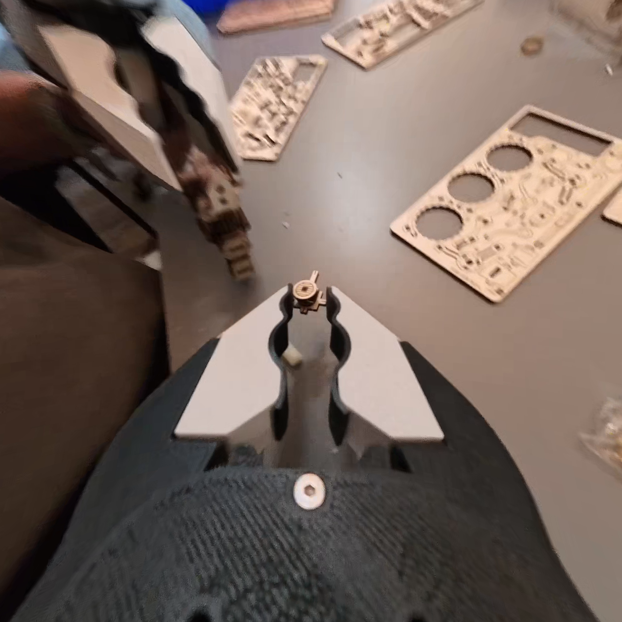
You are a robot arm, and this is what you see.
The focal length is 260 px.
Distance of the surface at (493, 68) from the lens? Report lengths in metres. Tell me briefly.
From the viewpoint of this photo, the surface at (493, 68) is 0.251 m away.
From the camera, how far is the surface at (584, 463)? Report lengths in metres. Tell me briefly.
Measured from the camera, the surface at (584, 463) is 0.130 m away.
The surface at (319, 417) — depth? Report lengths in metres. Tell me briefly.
Measured from the camera, the surface at (319, 417) is 0.162 m away.
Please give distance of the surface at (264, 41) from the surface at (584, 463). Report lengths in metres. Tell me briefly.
The distance separating the surface at (264, 41) and the surface at (584, 463) is roughly 0.534 m.
